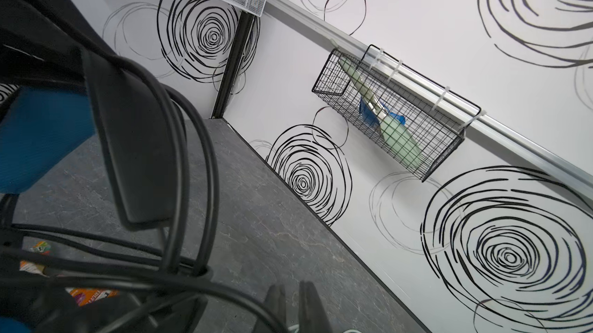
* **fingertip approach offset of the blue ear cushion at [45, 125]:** 8.2 cm
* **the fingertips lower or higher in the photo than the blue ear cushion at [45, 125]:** lower
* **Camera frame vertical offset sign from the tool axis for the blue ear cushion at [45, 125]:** up
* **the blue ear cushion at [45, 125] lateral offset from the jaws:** 15.3 cm left
